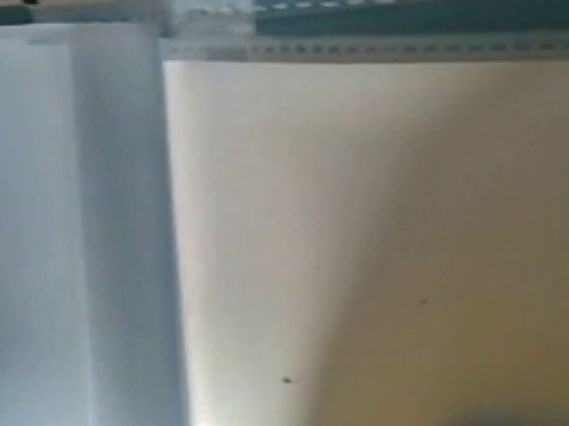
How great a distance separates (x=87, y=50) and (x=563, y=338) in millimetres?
62

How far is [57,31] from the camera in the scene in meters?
0.102

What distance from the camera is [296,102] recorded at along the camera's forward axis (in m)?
0.090

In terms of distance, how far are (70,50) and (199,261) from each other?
29mm

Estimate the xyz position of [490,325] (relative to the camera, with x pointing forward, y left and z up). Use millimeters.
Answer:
(82, -20, -11)

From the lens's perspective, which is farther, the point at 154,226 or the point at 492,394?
the point at 154,226

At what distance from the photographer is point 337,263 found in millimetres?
91

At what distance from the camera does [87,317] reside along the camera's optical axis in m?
0.108

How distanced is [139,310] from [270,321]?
19 millimetres

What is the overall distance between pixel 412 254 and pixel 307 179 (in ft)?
0.046

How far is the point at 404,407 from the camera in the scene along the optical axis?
8.9 centimetres

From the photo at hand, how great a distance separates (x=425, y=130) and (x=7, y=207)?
0.058m

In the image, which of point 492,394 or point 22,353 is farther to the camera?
point 22,353

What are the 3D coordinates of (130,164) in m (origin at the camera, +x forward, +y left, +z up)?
(0.104, 0.019, 0.006)

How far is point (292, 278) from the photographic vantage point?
9.4 centimetres

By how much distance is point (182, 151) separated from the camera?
10.0 centimetres

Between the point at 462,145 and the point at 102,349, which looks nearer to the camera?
the point at 462,145

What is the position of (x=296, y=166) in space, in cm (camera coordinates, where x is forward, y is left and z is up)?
(9.1, -0.1, 0.5)

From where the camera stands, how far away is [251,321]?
0.324ft

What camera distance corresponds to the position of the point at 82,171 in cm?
10.3

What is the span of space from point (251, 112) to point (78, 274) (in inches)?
1.26
